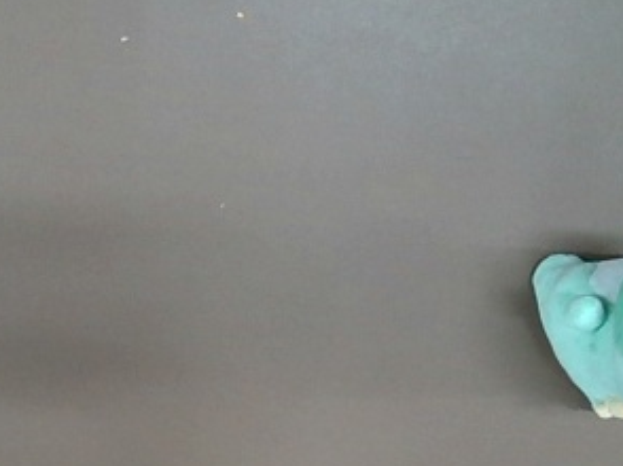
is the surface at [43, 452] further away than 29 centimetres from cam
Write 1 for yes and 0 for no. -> 1
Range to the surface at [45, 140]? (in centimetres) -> ~59.4 centimetres
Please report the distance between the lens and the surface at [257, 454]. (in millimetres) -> ~654 millimetres
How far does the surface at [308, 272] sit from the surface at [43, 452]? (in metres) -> ~0.260 metres
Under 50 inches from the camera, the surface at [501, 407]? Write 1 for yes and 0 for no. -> 1
